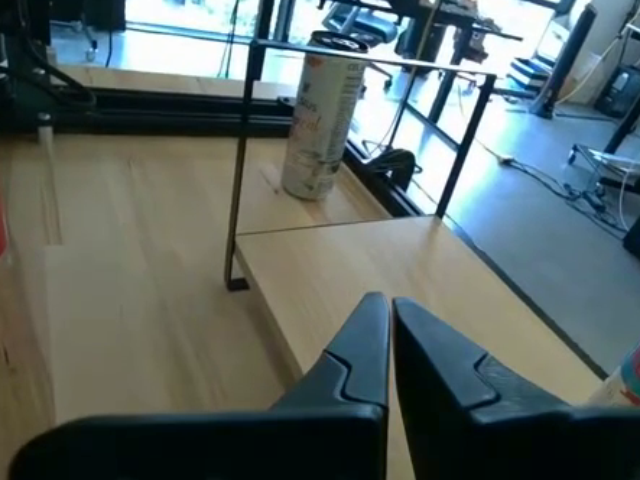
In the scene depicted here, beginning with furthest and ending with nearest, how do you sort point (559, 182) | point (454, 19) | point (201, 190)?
point (559, 182)
point (454, 19)
point (201, 190)

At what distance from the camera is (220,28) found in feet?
11.630

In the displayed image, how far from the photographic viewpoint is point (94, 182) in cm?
43.1

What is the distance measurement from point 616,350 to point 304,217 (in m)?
1.840

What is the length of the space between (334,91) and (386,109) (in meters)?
3.094

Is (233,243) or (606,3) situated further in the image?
(606,3)

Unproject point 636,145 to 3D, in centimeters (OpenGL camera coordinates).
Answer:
(246.3, 73.8, -343.1)

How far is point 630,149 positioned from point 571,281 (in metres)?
1.999

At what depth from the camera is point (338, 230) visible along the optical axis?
37.7 cm

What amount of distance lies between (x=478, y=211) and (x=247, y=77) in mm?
2374

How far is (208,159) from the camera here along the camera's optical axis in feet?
1.671

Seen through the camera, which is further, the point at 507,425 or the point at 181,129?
the point at 181,129

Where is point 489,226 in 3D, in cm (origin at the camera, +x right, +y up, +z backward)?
(87.7, 7.1, -236.1)

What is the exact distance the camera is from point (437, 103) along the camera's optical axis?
133.73 inches

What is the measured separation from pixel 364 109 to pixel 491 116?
130.6cm

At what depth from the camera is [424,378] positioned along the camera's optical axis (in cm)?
7.4

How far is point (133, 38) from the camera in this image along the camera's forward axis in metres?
3.155

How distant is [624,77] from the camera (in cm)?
461.6

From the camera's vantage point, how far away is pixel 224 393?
290 mm

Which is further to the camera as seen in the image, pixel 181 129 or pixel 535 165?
pixel 535 165

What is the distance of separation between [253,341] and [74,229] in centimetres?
17.2

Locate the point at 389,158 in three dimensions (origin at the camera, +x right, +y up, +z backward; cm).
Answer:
(8.2, 9.5, -54.0)

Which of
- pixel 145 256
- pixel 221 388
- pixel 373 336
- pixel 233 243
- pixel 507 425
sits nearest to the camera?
pixel 507 425
